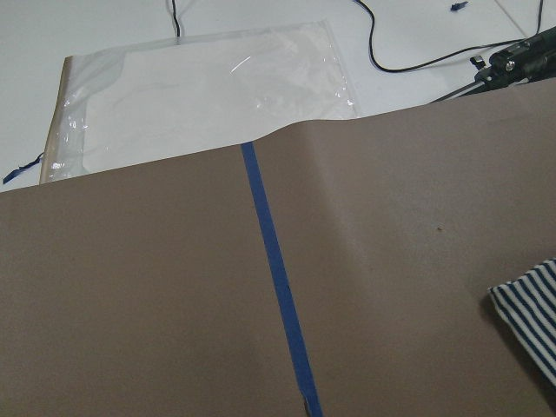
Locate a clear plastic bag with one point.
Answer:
[209,96]

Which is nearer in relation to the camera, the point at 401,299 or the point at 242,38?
the point at 401,299

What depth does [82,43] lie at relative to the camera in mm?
575

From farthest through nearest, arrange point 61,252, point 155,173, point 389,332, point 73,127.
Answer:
1. point 73,127
2. point 155,173
3. point 61,252
4. point 389,332

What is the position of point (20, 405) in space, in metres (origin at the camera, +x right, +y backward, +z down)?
(-0.159, -0.248, 0.120)

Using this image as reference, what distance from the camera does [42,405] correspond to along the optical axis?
0.810ft

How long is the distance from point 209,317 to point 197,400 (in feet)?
0.166

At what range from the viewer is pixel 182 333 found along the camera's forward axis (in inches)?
10.44

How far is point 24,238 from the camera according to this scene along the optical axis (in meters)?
0.305

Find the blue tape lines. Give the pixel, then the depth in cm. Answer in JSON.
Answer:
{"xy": [276, 278], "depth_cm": 28.0}

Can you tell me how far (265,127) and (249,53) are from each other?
0.134 metres

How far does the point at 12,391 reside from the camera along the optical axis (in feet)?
0.826

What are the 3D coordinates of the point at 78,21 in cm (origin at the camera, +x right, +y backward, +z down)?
(-29.8, -60.1, -28.3)

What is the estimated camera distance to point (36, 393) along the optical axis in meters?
0.251

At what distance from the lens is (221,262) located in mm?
288

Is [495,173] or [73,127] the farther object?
[73,127]

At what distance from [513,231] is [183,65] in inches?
17.30

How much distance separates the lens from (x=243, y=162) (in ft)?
1.085
